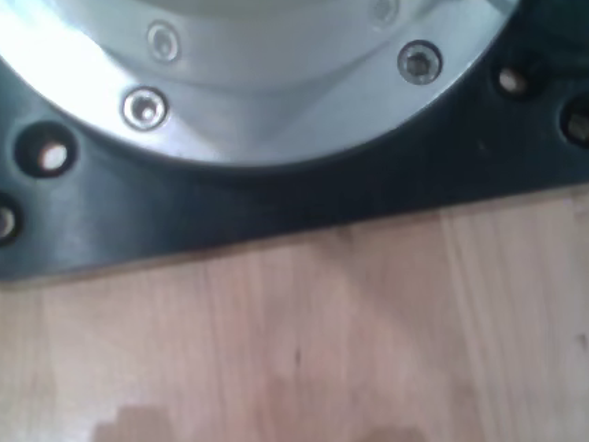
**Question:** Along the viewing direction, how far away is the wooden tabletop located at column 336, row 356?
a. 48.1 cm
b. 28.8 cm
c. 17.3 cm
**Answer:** c. 17.3 cm

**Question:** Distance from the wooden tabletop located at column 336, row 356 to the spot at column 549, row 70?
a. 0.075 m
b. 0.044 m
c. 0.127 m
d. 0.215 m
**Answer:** a. 0.075 m

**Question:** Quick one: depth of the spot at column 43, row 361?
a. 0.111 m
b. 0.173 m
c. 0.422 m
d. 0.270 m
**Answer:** b. 0.173 m

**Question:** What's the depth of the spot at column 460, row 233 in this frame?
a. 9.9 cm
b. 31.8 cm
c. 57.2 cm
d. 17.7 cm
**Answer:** d. 17.7 cm

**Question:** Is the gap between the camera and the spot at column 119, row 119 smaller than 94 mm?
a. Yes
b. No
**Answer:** b. No

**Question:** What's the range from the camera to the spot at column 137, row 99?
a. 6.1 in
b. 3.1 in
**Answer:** a. 6.1 in

